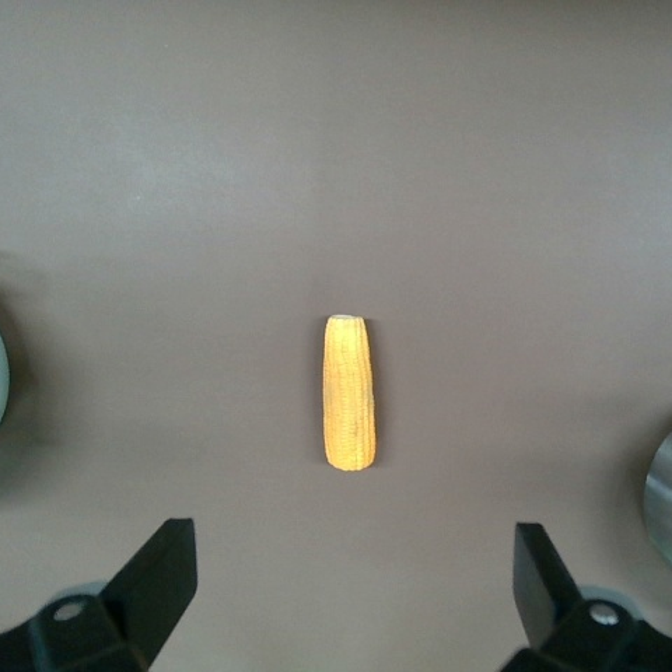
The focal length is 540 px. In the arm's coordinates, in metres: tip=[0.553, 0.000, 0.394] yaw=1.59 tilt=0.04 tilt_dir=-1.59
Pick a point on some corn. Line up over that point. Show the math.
Corn: at (350, 427)
Spot straight below the gripper: (396, 352)
Gap right in the image ≈ -0.044 m
Gap up in the image ≈ -0.067 m
Image right, in the arm's axes = (cos(yaw), sin(yaw)) = (cos(1.59), sin(1.59)) = (-0.019, 1.000)
Image up, in the arm's axes = (-sin(yaw), cos(yaw)) = (-1.000, -0.019)
Move = gap right * image right + gap up * image up = -0.044 * (-0.019, 1.000) + (-0.067) * (-1.000, -0.019) = (0.068, -0.043) m
Goal = tip + move = (0.553, 0.000) + (0.068, -0.043) = (0.621, -0.043) m
Length of the move = sqrt(0.068^2 + (-0.043)^2) = 0.080 m
Lined up already (within 0.02 m)? 0.080 >= 0.02, so no
